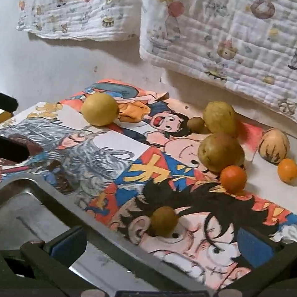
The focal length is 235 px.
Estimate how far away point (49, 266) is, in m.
0.066
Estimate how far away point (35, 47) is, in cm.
59.2
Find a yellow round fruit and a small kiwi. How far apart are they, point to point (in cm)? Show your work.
Yellow round fruit: at (100, 109), depth ≈ 34.9 cm
Small kiwi: at (164, 221), depth ≈ 22.6 cm
Gap across the image ≈ 17.6 cm
Depth gap = 34.9 - 22.6 = 12.3 cm
Total distance = √(gap across the image² + depth gap²) = √(17.6² + 12.3²) = 21.5 cm
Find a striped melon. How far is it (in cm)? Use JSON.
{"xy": [274, 146], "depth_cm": 32.5}
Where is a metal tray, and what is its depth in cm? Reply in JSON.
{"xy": [59, 197], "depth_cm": 24.1}
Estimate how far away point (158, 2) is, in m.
0.284
